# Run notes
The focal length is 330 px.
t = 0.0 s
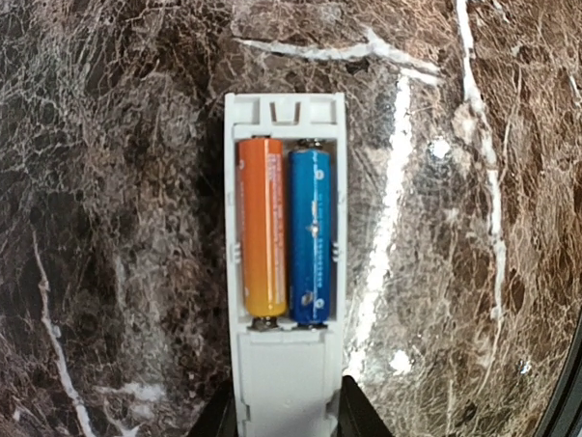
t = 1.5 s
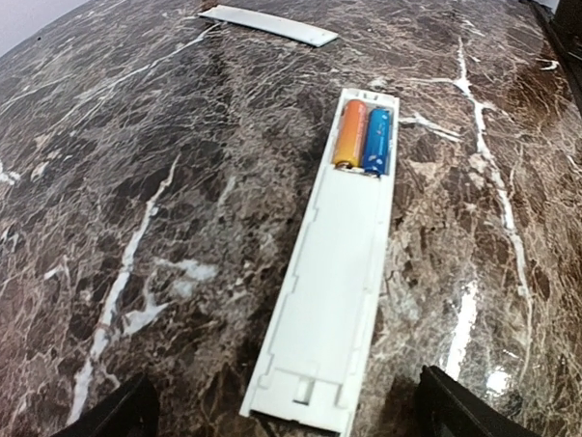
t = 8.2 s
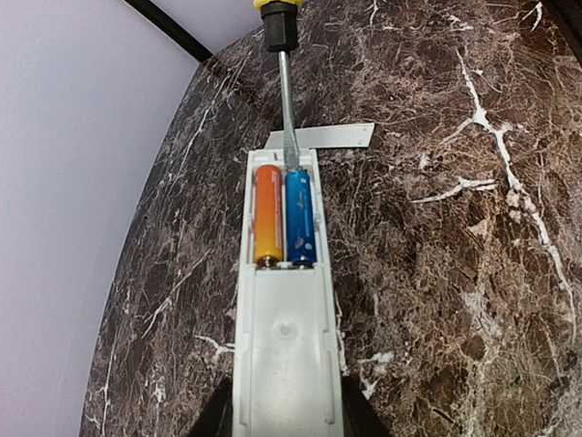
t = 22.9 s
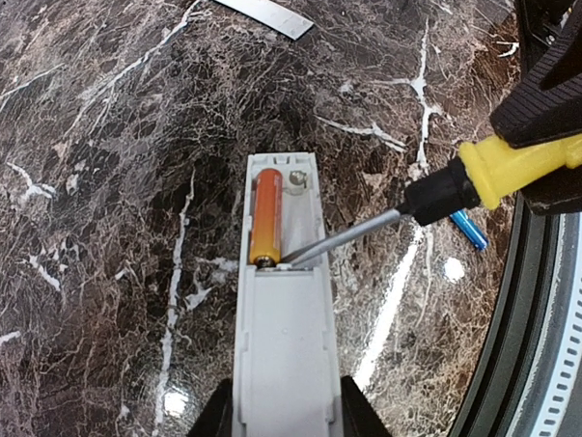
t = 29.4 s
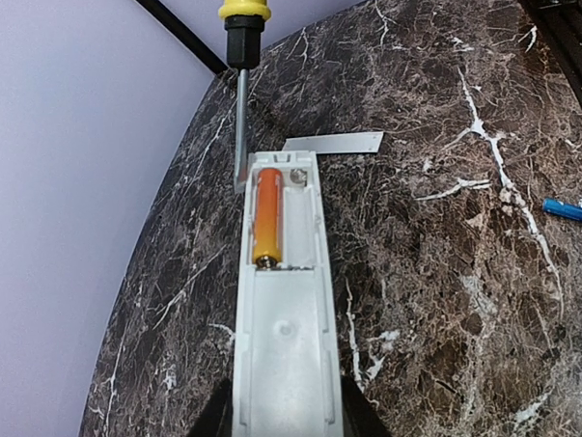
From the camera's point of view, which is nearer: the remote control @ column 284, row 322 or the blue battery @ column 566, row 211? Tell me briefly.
Closer: the remote control
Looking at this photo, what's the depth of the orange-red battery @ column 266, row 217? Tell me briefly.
11.6 centimetres from the camera.
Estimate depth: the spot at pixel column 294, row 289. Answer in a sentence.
I'd estimate 9.9 centimetres.
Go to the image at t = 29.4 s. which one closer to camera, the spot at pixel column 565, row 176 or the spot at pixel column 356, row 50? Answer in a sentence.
The closer one is the spot at pixel column 565, row 176.
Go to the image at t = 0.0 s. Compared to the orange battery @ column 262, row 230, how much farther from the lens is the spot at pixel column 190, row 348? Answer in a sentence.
The spot at pixel column 190, row 348 sits 2.6 centimetres further back.
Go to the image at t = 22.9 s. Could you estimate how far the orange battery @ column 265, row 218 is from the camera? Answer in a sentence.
The depth is 11.5 centimetres.
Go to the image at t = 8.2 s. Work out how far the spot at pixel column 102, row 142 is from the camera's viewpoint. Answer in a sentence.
It's 58.8 centimetres away.
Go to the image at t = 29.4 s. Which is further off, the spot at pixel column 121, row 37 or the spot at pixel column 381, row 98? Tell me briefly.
Farther: the spot at pixel column 121, row 37
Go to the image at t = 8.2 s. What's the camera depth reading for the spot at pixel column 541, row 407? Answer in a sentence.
I'd estimate 13.8 centimetres.
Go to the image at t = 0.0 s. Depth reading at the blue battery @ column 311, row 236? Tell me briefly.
Close to 7.6 centimetres.
